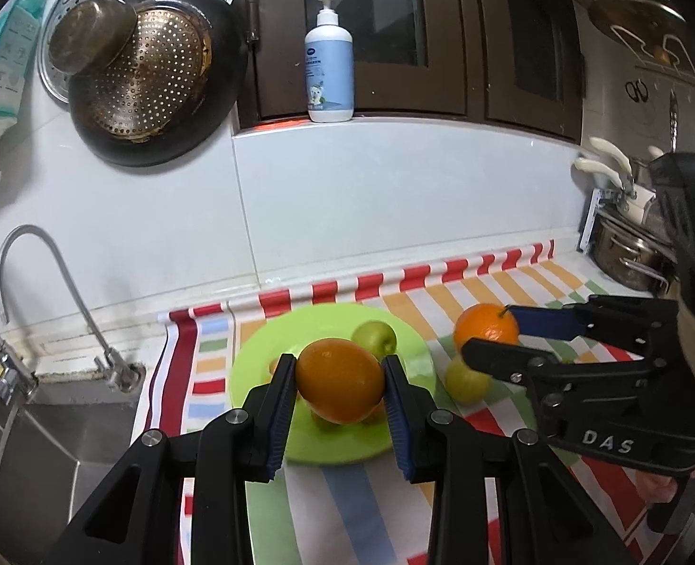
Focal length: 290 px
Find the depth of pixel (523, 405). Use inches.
Around 10.0 inches

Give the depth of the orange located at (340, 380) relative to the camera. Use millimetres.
Around 99 millimetres

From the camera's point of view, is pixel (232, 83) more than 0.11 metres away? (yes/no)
Yes

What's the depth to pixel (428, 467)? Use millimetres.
Around 63 millimetres

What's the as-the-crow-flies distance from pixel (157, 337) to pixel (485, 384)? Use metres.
Around 0.438 metres

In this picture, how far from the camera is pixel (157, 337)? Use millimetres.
Around 367 millimetres

